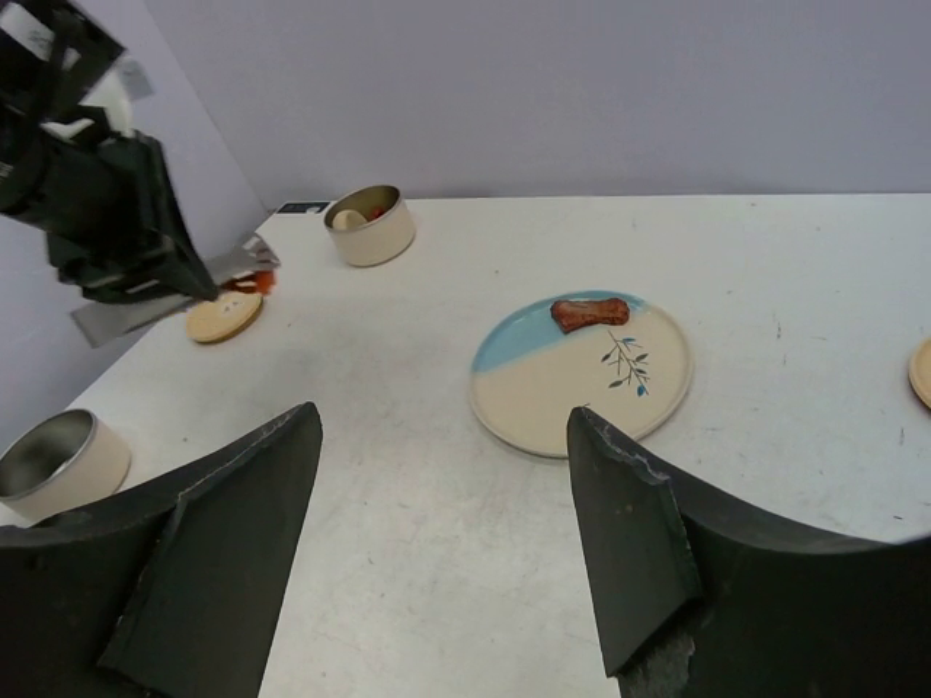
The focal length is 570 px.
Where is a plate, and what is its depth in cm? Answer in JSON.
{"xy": [629, 371], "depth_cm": 51.7}
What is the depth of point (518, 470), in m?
0.485
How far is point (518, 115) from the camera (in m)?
0.733
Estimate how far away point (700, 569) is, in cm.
6.7
